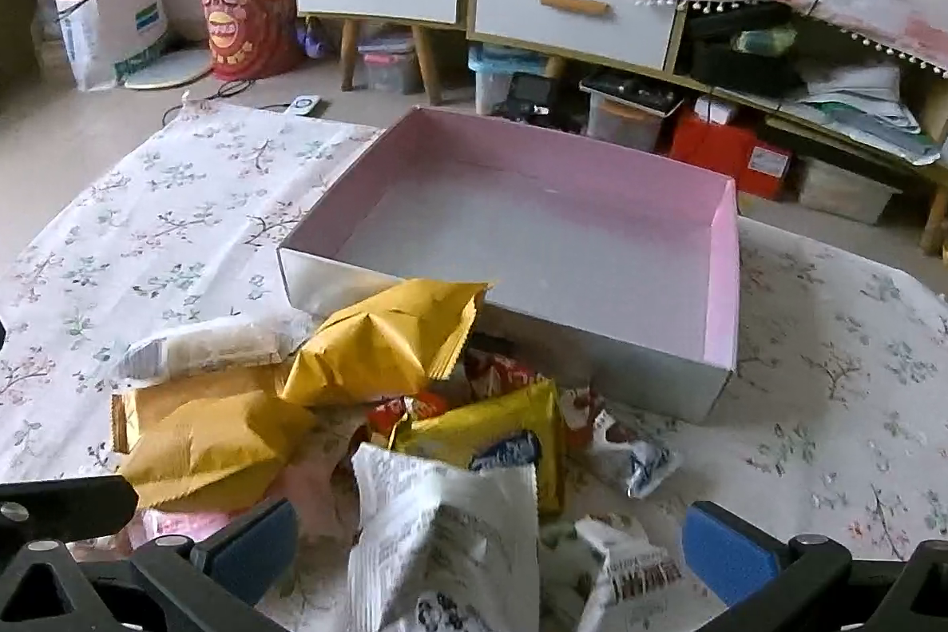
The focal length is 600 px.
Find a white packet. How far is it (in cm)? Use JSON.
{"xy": [447, 534], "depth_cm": 18.4}
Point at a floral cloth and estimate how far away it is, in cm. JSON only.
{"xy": [854, 406], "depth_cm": 32.3}
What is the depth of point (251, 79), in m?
1.234
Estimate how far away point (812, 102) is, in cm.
86.5
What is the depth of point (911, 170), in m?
0.878
